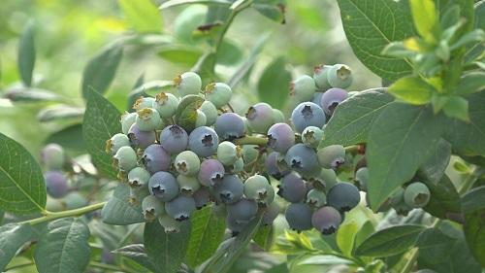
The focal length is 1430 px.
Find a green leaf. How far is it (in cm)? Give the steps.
Location: (399, 148)
Edge pixels: (371, 207), (421, 107)
Span in pixels = √((421 - 371)² + (207 - 107)²) = 112 px
True span ≈ 4.5 cm
Distance from the camera = focal length · true span / span in pixels = 1430 · 4.5 / 112 = 57.5 cm
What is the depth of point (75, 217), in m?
0.727
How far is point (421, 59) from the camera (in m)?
0.574
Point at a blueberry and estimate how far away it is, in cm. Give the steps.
Location: (307, 116)
Edge pixels: (291, 119), (324, 114)
Span in pixels = √((324 - 291)² + (119 - 114)²) = 33 px
True span ≈ 1.5 cm
Distance from the camera = focal length · true span / span in pixels = 1430 · 1.5 / 33 = 65.0 cm
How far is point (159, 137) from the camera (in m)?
0.642
